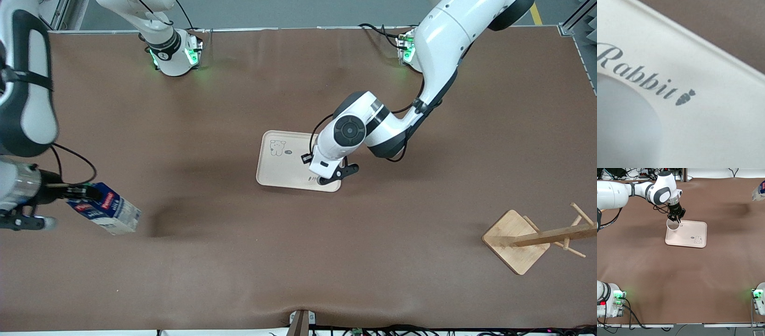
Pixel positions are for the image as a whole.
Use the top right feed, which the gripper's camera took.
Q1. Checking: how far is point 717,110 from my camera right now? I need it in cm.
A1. Somewhere near 25.3cm.

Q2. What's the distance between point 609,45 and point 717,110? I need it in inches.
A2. roughly 3.7in

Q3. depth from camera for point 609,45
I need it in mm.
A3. Maybe 228mm.

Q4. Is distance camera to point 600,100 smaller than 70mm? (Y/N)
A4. N

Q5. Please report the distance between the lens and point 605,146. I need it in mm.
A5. It's about 134mm away.

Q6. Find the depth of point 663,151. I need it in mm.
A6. 259mm or so.

